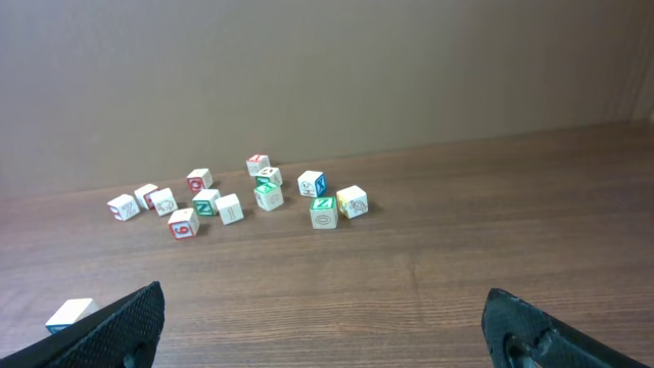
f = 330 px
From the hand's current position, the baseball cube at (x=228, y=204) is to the left.
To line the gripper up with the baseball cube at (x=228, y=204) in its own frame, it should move 137 mm left and 152 mm down.
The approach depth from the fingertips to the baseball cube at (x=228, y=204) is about 342 mm.
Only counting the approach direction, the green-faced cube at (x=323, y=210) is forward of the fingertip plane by 299 mm.
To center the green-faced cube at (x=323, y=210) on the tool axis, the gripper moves 2 mm left and 135 mm down.
